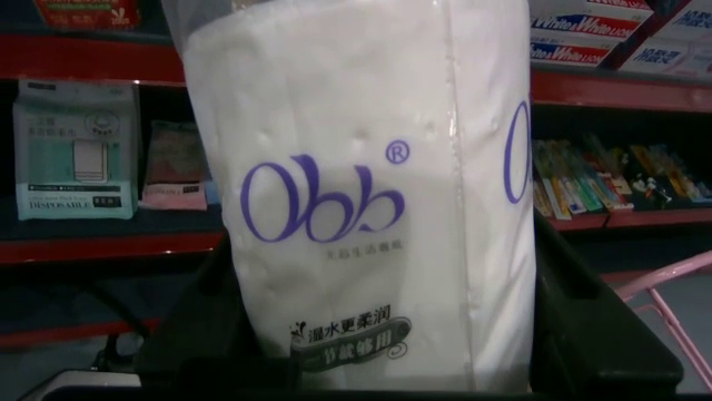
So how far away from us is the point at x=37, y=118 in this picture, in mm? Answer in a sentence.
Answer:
The z-distance from the camera to the point at x=37, y=118 is 615 mm.
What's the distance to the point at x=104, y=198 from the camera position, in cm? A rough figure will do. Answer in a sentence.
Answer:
The estimated depth of the point at x=104, y=198 from the camera is 65 cm.
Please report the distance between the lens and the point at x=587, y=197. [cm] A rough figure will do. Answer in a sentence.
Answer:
The camera is separated from the point at x=587, y=197 by 90 cm.
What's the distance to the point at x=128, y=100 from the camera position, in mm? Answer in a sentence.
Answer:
The distance from the camera to the point at x=128, y=100 is 657 mm.
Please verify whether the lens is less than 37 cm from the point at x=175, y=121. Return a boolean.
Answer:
False
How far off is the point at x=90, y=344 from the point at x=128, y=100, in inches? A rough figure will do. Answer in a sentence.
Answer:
Measured in 3D, the distance from the point at x=128, y=100 to the point at x=90, y=344 is 27 in.
